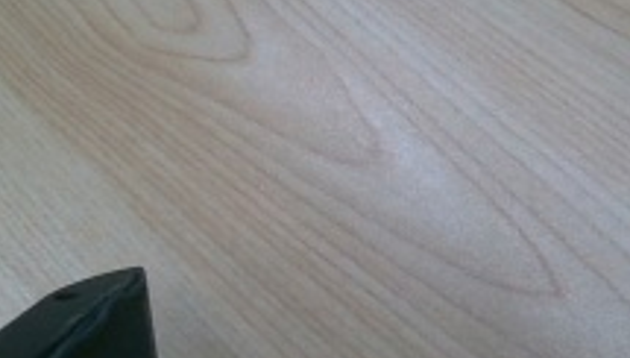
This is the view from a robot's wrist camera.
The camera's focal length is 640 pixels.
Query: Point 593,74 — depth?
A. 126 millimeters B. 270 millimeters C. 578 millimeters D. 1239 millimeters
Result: A
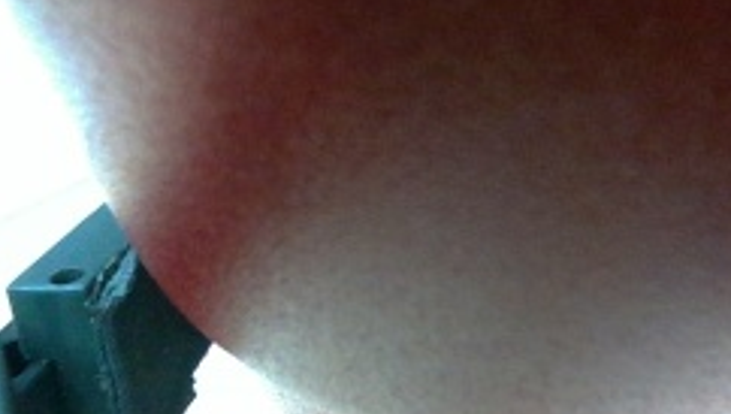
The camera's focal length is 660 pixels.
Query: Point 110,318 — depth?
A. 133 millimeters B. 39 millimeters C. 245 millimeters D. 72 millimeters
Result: D
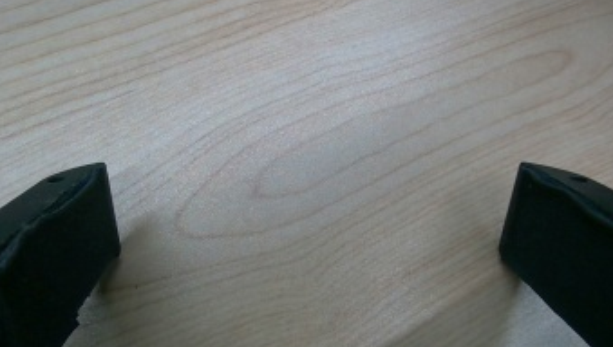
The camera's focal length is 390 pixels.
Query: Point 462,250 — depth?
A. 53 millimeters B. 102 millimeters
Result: B
